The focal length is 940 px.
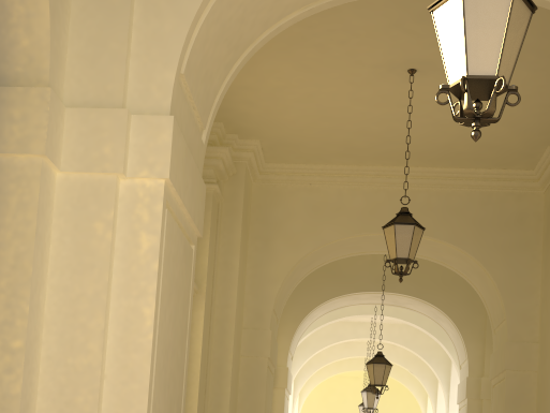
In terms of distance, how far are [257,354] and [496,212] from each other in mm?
4240

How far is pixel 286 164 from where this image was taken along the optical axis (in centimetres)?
1507

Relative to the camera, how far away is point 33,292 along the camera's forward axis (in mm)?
5794

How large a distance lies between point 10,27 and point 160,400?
257 centimetres

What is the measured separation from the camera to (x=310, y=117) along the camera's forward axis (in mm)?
13246

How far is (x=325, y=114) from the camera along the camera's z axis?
13117 mm

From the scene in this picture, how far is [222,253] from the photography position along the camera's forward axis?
13.9 metres

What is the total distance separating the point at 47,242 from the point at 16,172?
1.57ft

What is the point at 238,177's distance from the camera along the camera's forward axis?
1423 centimetres

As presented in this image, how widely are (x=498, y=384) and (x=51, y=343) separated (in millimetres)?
10495

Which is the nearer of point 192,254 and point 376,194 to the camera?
point 192,254

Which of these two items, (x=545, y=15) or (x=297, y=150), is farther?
(x=297, y=150)

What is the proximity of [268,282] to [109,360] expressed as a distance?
29.0ft

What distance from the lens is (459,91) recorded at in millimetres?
4689

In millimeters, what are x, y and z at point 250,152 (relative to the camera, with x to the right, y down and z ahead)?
(-369, -757, 14194)

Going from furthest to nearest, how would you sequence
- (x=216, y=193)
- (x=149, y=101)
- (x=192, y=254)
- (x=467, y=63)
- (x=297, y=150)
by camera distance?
(x=297, y=150)
(x=216, y=193)
(x=192, y=254)
(x=149, y=101)
(x=467, y=63)

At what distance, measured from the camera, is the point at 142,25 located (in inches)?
261

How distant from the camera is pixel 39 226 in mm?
5907

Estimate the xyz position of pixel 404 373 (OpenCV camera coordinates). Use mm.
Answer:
(4898, 6229, 35085)

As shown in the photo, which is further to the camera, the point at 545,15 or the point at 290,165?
the point at 290,165

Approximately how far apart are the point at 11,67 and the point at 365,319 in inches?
874

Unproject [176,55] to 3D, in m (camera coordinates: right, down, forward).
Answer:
(-0.66, -0.98, 6.54)

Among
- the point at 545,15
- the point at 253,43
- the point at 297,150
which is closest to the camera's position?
the point at 253,43
